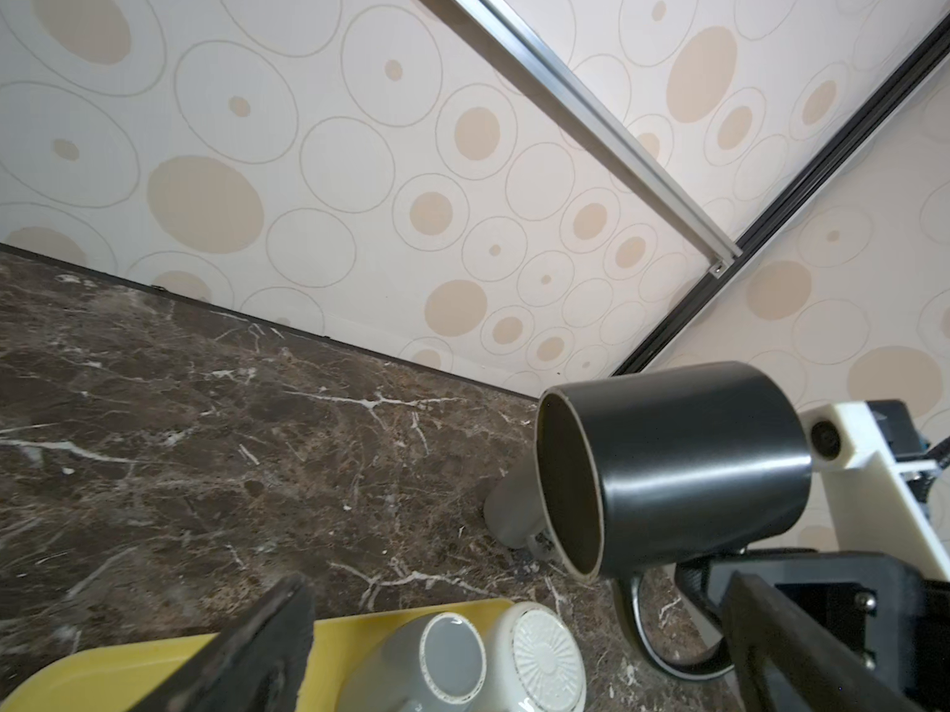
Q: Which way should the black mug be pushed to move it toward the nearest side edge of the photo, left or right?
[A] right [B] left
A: A
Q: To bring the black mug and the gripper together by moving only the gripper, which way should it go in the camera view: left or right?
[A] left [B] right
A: B
